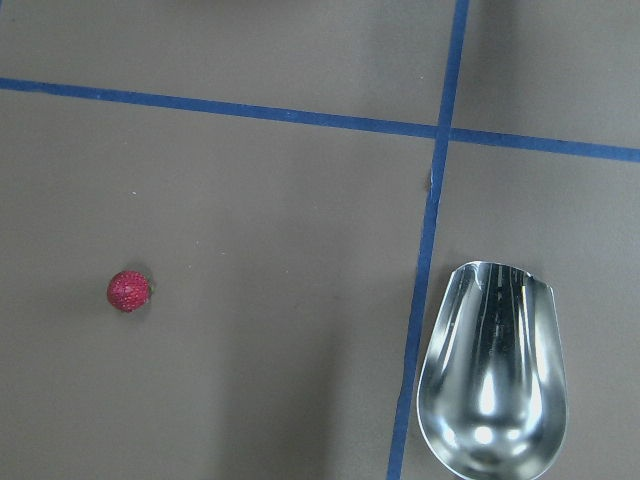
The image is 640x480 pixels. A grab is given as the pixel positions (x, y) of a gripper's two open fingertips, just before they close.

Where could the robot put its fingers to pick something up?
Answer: [[130, 257], [136, 324]]

